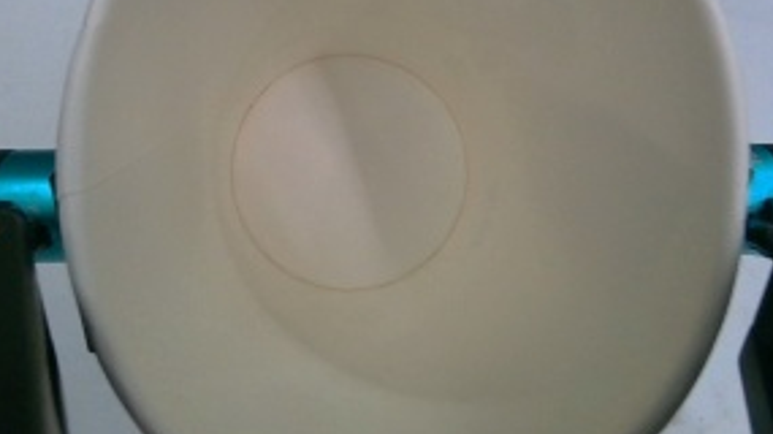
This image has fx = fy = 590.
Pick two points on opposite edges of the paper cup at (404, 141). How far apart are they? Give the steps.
Real size ≈ 8.7 cm
Edges: (61, 141), (744, 141)
Apparent size = 744 − 61 = 683 px
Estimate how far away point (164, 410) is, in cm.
6.7
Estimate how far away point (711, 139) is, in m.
0.08
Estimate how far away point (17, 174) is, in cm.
8.1
